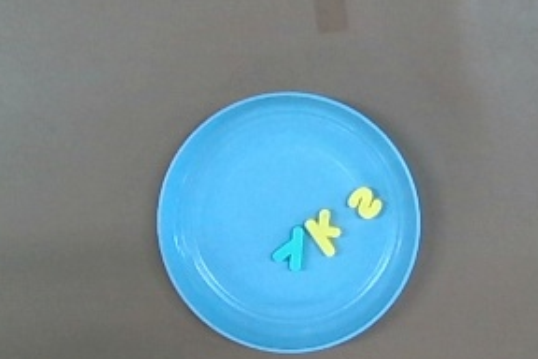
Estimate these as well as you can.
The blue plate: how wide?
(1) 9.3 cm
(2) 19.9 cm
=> 2
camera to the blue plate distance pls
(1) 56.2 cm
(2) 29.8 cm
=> 1
